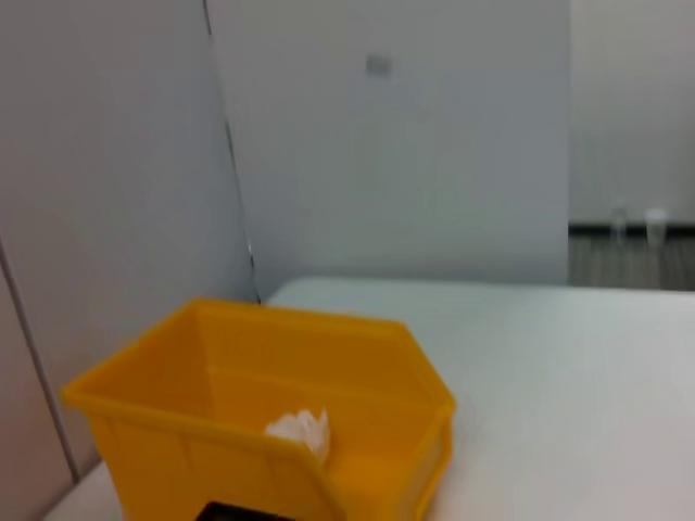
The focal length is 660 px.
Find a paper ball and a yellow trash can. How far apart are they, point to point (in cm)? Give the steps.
Paper ball: pixel (303, 429), depth ~ 48.2 cm
Yellow trash can: pixel (369, 380), depth ~ 46.8 cm
Difference in the image plane ~ 6.1 cm
Depth difference = 48.2 - 46.8 = 1.4 cm
Total distance = sqrt(difference in the image plane**2 + depth difference**2) = sqrt(6.1**2 + 1.4**2) = 6.3 cm
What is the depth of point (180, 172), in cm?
68.3
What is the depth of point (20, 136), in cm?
47.2
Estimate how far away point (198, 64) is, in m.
0.717
